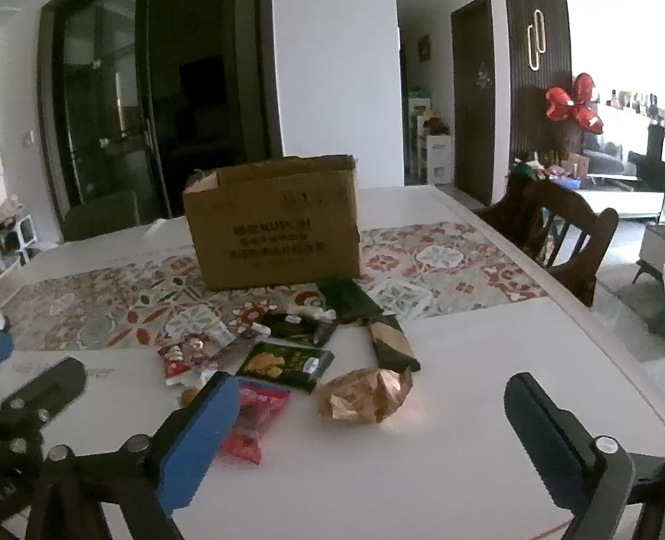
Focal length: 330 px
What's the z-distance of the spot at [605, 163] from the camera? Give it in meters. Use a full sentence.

From where the picture was taken, the spot at [605, 163] is about 2.20 m away.

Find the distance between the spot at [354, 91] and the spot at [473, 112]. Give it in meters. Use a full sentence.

As the crow flies, the spot at [354, 91] to the spot at [473, 112] is 2.05 m.

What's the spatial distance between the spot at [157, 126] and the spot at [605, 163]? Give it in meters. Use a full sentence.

Going straight from the spot at [157, 126] to the spot at [605, 163] covers 3.60 m.

